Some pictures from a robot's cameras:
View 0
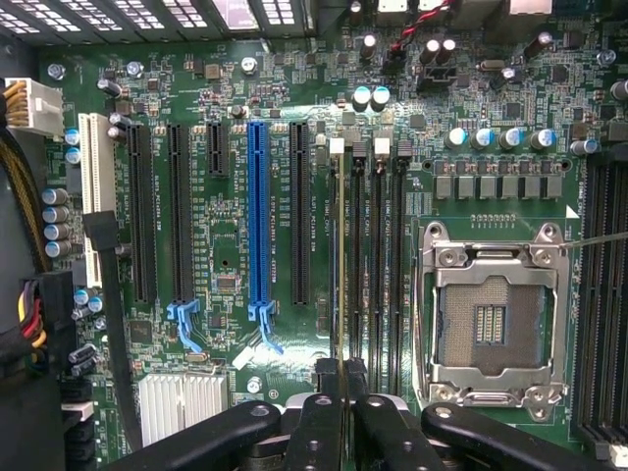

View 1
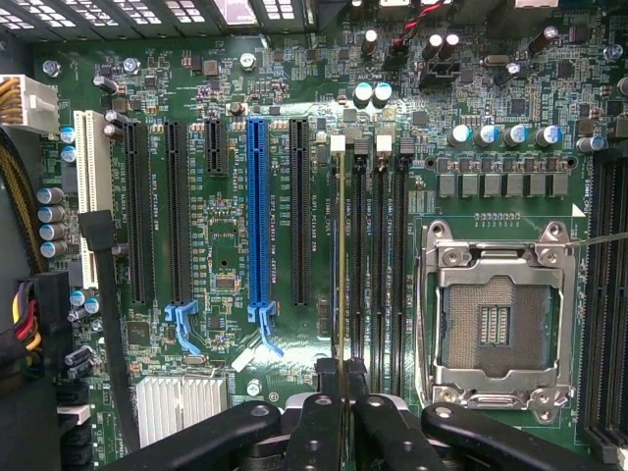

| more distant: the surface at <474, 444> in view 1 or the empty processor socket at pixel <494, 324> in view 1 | The empty processor socket at pixel <494, 324> in view 1 |
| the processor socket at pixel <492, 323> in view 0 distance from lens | 7.6 in |
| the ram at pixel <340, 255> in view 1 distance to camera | 7.2 in |
